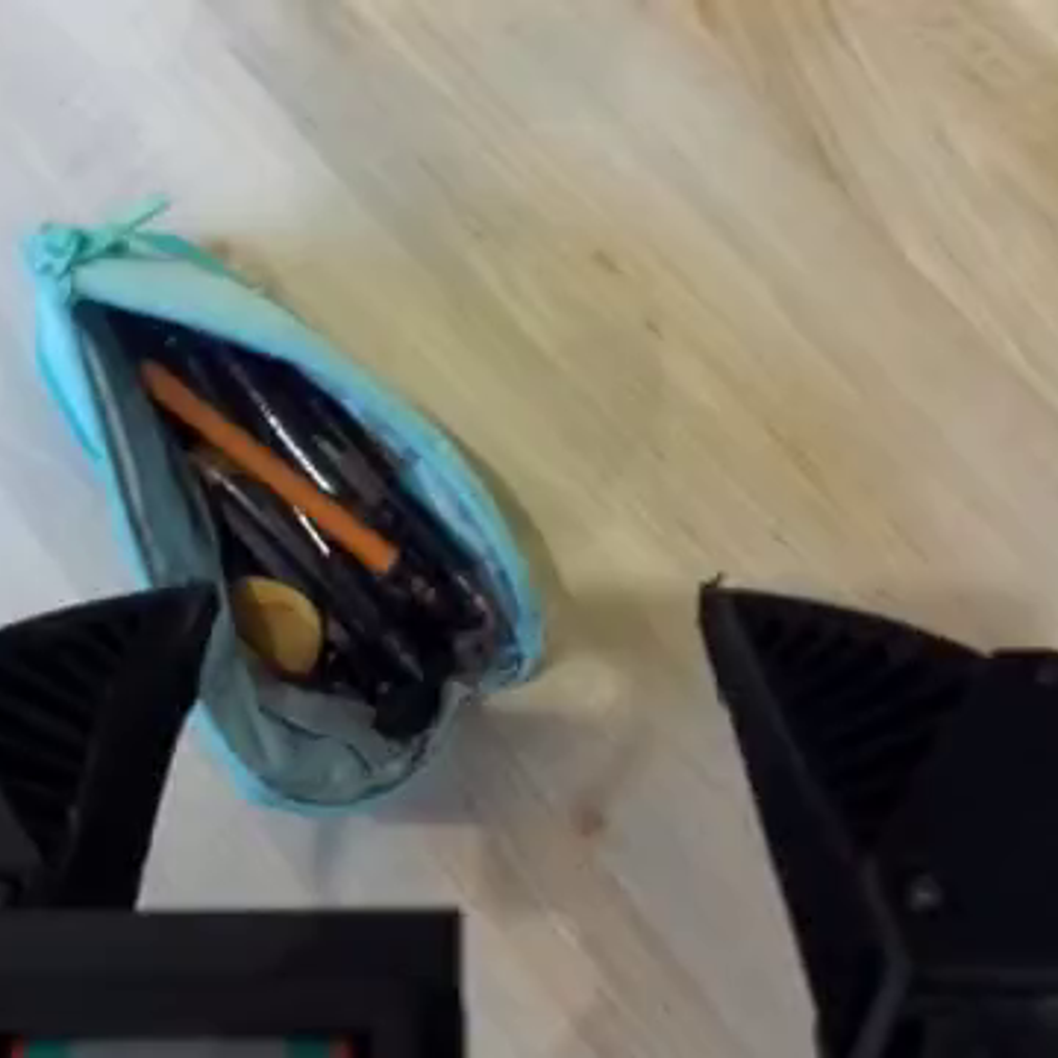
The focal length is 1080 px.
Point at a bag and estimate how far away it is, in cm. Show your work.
Pixel: (312, 762)
Endpoints: (125, 553), (418, 418)
Apparent size = √((418 - 125)² + (553 - 418)²) = 323 px
Real size ≈ 9.6 cm
Distance = focal length × real size / apparent size = 1080 × 9.6 / 323 = 32.1 cm
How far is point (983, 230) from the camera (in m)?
0.39
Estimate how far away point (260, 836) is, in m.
0.40
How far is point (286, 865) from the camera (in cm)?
40.1
